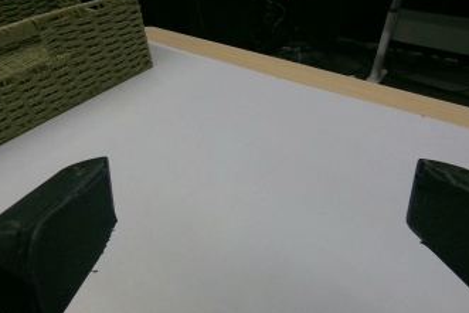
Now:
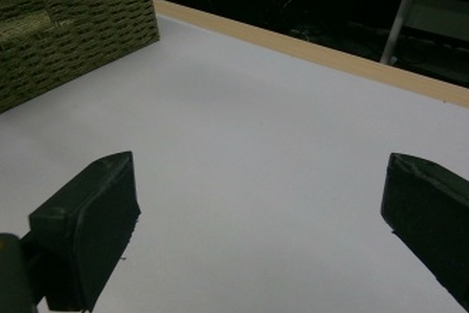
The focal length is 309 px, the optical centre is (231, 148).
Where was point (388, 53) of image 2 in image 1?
[378, 66]
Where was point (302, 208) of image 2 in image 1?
[289, 224]
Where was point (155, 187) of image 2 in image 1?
[150, 210]
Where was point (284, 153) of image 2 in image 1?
[272, 172]
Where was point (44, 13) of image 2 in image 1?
[42, 46]
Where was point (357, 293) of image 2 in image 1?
[342, 304]
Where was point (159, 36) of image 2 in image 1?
[152, 63]
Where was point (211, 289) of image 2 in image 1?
[204, 305]
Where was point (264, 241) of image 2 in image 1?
[254, 257]
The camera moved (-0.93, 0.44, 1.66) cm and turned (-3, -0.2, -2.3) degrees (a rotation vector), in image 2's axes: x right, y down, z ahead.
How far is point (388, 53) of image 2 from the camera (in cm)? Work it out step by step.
In image 1: (378, 66)
Lens distortion: small
Corrected for the turn = (378, 66) rotated by (3, 0.2, 2.3) degrees = (385, 54)
Shift in x = 385 - 388 = -3 px, too small to triangulate
Depth ≈ 151.0 cm
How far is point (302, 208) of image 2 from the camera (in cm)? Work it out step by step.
In image 1: (289, 224)
Lens distortion: small
Corrected for the turn = (289, 224) rotated by (3, 0.2, 2.3) degrees = (287, 209)
Shift in x = 287 - 302 = -15 px
Pixels from centre = 287 - 231 = 56 px
Depth = (focal length · move right - pixels from centre · move ahead) / shift = (309 · (-0.93) - 56 · 1.66) / (-15) = (-287.37 - 92.96) / (-15) = -380.33 / (-15) = 25.4 cm
